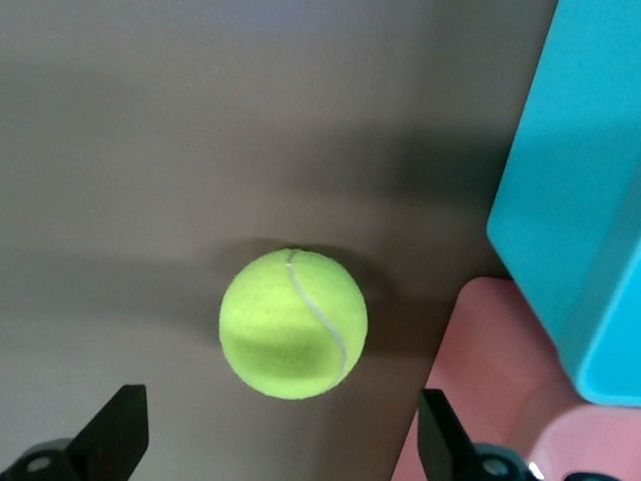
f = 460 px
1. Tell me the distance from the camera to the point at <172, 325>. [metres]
0.241 meters.
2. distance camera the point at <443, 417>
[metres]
0.129 meters.
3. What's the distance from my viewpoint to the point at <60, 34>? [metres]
0.178 meters.
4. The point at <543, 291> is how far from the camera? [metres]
0.167 meters.
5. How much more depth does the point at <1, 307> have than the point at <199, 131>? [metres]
0.031 meters.
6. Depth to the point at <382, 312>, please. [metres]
0.247 meters.
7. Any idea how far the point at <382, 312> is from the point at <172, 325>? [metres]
0.110 meters.
